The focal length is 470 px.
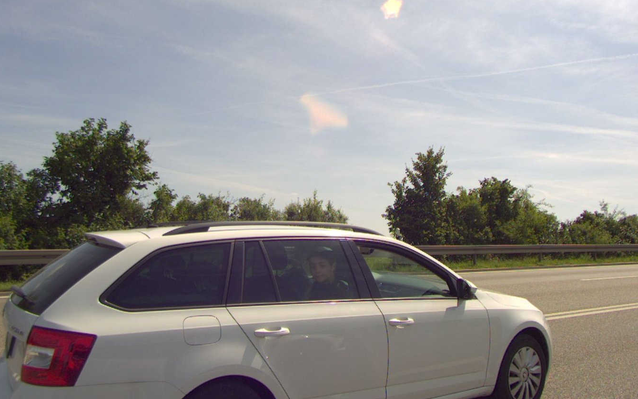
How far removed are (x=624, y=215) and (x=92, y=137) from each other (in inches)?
1212

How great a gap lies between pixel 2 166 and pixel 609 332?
14578 mm

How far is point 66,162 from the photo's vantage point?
13450 millimetres

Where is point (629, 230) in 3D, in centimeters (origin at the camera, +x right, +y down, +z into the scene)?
(1769, 172, 2869)

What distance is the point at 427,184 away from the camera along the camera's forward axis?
21647 millimetres

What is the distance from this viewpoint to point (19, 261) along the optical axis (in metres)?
2.04

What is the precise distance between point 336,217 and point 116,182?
8350 millimetres

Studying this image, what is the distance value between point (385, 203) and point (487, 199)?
19.7 ft

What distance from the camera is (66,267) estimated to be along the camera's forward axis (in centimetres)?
222

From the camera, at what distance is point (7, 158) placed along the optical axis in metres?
13.1

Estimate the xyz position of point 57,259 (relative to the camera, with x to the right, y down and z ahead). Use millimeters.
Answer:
(-1261, 274, 2143)

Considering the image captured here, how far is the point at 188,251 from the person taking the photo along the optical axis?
2.60m

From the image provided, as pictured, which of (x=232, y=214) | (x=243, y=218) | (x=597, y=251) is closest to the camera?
(x=243, y=218)

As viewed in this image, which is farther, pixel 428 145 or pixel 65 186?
pixel 428 145

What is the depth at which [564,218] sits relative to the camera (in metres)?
26.7

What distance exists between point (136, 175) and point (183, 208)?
177cm

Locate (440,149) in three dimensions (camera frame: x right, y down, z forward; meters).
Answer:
(5.43, -2.14, 21.87)

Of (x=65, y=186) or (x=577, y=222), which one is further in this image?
(x=577, y=222)

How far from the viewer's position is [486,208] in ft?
77.2

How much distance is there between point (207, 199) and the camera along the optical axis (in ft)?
51.1

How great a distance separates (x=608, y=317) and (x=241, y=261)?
22.2 ft

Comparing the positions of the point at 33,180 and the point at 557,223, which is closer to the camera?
the point at 33,180

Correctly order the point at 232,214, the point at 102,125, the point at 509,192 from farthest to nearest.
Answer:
the point at 509,192
the point at 232,214
the point at 102,125
